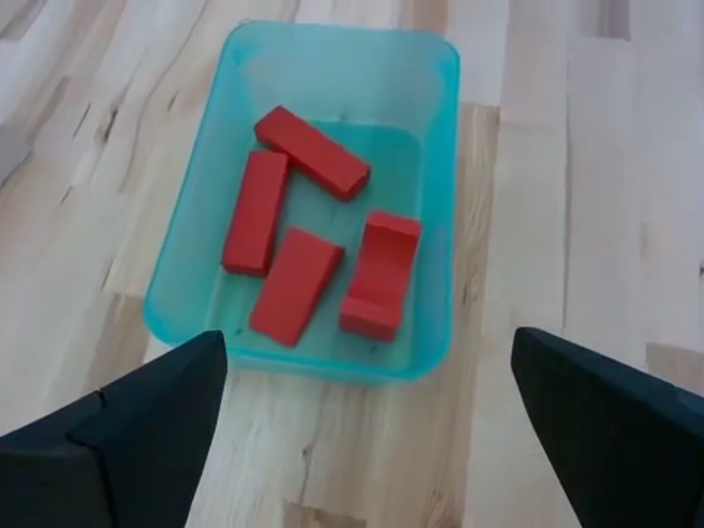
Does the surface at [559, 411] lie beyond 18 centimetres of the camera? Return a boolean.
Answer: false
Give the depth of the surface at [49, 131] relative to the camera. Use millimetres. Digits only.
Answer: 308
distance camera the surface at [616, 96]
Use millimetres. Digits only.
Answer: 333
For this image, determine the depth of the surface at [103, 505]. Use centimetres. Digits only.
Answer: 5.8
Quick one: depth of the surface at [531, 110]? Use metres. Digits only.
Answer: 0.325
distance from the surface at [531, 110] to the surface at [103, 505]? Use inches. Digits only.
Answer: 13.2
